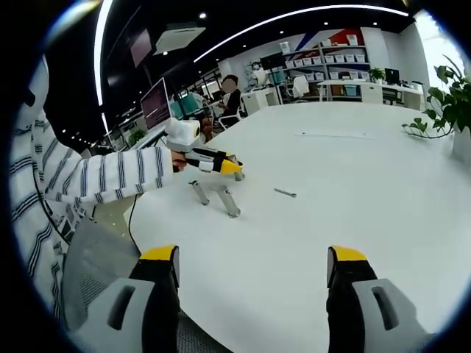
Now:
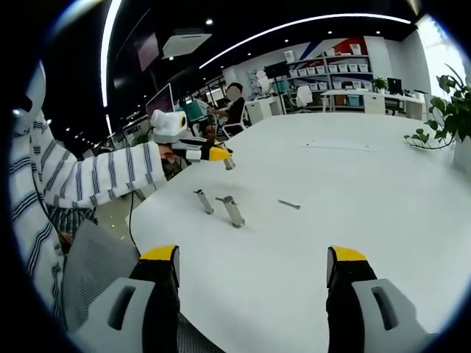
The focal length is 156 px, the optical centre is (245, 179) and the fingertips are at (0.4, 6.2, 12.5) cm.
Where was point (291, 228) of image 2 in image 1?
[287, 217]
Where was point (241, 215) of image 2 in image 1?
[236, 205]
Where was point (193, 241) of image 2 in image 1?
[190, 233]
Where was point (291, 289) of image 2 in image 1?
[289, 281]
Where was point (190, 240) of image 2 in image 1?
[187, 232]
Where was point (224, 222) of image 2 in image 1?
[220, 212]
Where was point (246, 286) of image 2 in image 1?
[244, 277]
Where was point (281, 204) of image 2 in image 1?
[277, 193]
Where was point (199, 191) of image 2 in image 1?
[193, 182]
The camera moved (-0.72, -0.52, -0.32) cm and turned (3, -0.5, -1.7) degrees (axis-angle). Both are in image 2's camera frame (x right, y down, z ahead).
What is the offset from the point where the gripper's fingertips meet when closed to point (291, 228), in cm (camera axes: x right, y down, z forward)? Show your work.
Same point in image 1: (287, 217)
Lens distortion: small
Without the rotation = (287, 217) rotated by (-3, 0.5, 1.7) degrees = (288, 227)
Shift in x = 288 - 291 = -3 px, too small to triangulate
Depth ≈ 25.2 cm
Right of the camera ≈ 7.9 cm
Down from the camera ≈ 8.4 cm
From the fingertips = (right, down, depth) - fingertips = (7.9, 8.4, 25.2) - (0.4, 6.2, 12.5) = (7.5, 2.2, 12.7) cm
Between the fingers? no
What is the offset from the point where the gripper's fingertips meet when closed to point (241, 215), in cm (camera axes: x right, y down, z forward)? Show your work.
Same point in image 1: (236, 205)
Lens distortion: small
Without the rotation = (236, 205) rotated by (-3, 0.5, 1.7) degrees = (236, 213)
Shift in x = 236 - 241 = -5 px, too small to triangulate
Depth ≈ 29.0 cm
Right of the camera = (x - centre x) · depth / focal length = (241 - 245) · 29.0 / 156 = -0.7 cm
Down from the camera = (y - centre y) · depth / focal length = (215 - 179) · 29.0 / 156 = 6.7 cm
From the fingertips = (right, down, depth) - fingertips = (-0.7, 6.7, 29.0) - (0.4, 6.2, 12.5) = (-1.1, 0.5, 16.5) cm
Between the fingers? no
